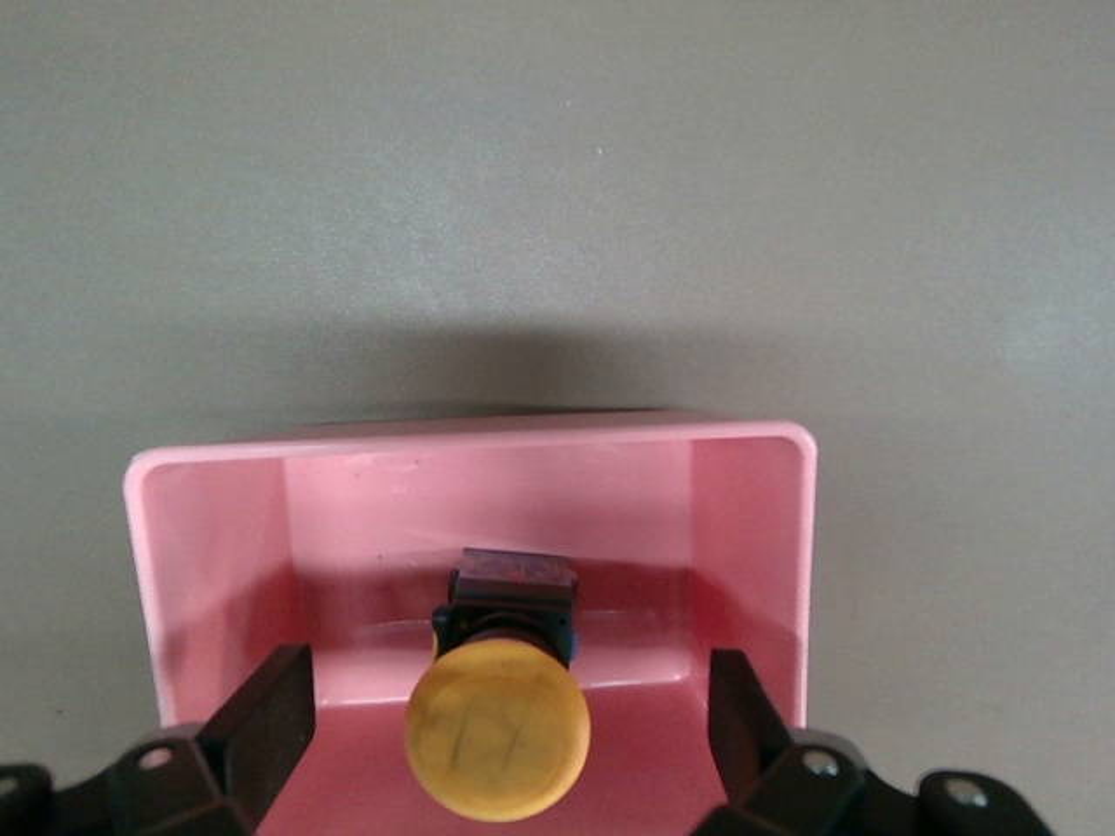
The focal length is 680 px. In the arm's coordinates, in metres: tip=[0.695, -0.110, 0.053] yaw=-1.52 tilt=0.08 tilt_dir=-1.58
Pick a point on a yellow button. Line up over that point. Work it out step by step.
Yellow button: pixel (497, 727)
Spot straight below the gripper: (517, 666)
Offset right in the picture ≈ -0.005 m
Offset up in the picture ≈ 0.000 m
Picture right, in the arm's axes = (cos(yaw), sin(yaw)) = (cos(-1.52), sin(-1.52)) = (0.051, -0.999)
Picture up, in the arm's axes = (-sin(yaw), cos(yaw)) = (0.999, 0.051)
Move = offset right * picture right + offset up * picture up = -0.005 * (0.051, -0.999) + 0.000 * (0.999, 0.051) = (0.000, 0.005) m
Goal = tip + move = (0.695, -0.110) + (0.000, 0.005) = (0.695, -0.105) m
Length of the move = sqrt(0.000^2 + 0.005^2) = 0.005 m
Lined up already (within 0.02 m)? 0.005 < 0.02, so yes
